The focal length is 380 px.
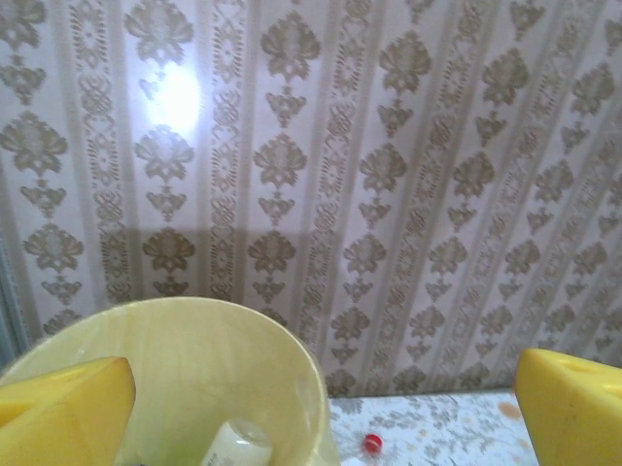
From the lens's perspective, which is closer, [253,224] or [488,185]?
[253,224]

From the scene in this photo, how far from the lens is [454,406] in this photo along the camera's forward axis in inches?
27.81

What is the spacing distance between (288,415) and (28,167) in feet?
1.347

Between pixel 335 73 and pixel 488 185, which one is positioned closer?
pixel 335 73

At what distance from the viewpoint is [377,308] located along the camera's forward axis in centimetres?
63.2

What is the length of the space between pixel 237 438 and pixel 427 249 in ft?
1.235

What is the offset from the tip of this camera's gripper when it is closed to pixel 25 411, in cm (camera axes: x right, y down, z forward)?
(-5.5, -0.1, -2.4)

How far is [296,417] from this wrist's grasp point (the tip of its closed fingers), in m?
0.324

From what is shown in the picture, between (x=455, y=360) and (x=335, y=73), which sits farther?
(x=455, y=360)

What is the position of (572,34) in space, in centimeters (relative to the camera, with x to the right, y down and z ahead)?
(33.0, -25.5, 47.9)

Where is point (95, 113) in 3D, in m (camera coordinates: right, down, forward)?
(-0.248, -0.137, 0.425)

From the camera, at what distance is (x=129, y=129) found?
440 mm

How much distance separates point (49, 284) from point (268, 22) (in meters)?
0.444

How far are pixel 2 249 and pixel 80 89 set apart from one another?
0.755 ft

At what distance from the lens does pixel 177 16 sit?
1.301 feet

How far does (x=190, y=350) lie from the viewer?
0.446m

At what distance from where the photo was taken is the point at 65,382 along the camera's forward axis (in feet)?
0.255

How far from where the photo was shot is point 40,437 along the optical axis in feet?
0.216

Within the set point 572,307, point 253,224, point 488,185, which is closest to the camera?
point 253,224

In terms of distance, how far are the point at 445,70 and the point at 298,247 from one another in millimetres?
303

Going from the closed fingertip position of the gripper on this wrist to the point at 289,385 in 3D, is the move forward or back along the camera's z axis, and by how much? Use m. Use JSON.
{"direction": "forward", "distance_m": 0.298}

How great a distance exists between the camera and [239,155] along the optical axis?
1.566 ft

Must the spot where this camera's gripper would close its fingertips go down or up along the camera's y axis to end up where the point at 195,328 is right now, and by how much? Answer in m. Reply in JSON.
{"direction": "down", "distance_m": 0.075}

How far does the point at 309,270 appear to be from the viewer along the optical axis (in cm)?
57.5

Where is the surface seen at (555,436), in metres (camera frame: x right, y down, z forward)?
(0.050, 0.042, 0.078)

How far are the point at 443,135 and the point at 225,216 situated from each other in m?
0.314

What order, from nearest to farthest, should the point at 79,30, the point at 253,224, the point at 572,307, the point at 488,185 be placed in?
the point at 79,30
the point at 253,224
the point at 488,185
the point at 572,307
